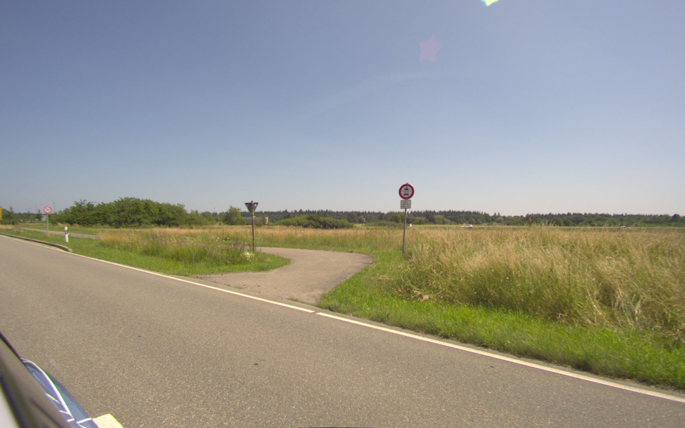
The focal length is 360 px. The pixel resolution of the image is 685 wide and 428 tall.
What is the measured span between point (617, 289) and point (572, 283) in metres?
1.03

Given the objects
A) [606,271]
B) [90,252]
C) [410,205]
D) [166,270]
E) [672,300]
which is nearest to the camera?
[672,300]

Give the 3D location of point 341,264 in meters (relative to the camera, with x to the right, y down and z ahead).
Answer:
(0.18, 1.89, 13.40)

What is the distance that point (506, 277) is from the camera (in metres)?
6.45

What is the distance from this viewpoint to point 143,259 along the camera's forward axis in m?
15.2

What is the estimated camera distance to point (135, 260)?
13.9m

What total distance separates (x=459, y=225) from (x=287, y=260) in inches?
290

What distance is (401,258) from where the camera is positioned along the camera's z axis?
1292 centimetres

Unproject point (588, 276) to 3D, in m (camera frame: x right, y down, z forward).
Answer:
(4.38, 1.08, 6.22)

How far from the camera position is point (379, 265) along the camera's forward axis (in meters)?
12.4

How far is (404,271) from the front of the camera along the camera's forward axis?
10.8m

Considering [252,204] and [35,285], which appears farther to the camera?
[252,204]

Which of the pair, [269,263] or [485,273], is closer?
[485,273]

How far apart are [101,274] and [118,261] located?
327cm

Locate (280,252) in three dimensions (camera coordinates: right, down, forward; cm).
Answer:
(-304, 206, 1898)

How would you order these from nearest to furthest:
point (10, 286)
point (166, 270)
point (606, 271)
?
1. point (606, 271)
2. point (10, 286)
3. point (166, 270)

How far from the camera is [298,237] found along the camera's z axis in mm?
25606

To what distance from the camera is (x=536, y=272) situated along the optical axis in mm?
6384

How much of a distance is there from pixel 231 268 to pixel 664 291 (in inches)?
448

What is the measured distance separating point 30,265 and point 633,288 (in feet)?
56.1

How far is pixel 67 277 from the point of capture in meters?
9.69

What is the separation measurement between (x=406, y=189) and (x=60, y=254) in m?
16.5

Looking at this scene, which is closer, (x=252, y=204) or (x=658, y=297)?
(x=658, y=297)
